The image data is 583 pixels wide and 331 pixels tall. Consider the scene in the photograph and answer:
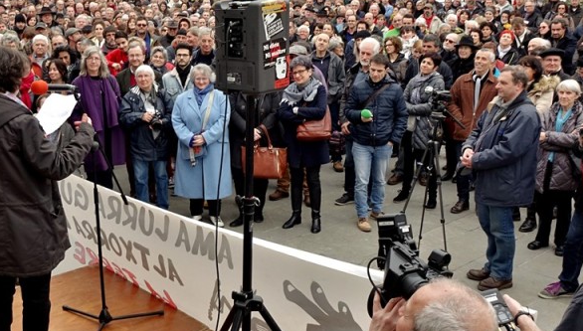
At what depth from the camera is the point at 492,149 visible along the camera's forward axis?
5.13m

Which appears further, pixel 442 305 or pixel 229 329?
pixel 229 329

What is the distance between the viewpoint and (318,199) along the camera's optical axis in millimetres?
6811

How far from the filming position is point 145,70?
6.52 m

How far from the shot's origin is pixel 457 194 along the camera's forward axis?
7.88 meters

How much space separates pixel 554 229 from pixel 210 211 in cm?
357

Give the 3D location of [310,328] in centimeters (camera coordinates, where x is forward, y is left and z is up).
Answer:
(351, -10, -87)

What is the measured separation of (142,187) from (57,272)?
1.82m

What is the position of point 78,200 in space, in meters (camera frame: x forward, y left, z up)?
(5.05, 1.71, -0.28)

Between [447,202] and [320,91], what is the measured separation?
88.1 inches

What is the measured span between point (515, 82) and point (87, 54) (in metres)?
3.87

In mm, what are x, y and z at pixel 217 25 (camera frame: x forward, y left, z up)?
(3105, 359, 677)

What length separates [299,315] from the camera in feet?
11.7

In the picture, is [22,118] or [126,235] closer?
[22,118]

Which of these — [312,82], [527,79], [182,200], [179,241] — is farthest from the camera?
[182,200]

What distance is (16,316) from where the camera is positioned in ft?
13.6

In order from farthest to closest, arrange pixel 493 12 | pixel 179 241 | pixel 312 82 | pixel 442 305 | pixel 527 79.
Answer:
1. pixel 493 12
2. pixel 312 82
3. pixel 527 79
4. pixel 179 241
5. pixel 442 305

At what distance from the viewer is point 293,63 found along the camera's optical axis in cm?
654

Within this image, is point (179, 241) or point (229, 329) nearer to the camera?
point (229, 329)

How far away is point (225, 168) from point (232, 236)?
284 centimetres

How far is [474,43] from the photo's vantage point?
332 inches

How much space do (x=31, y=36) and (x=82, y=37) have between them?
3.58ft

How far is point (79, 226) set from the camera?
5.11m
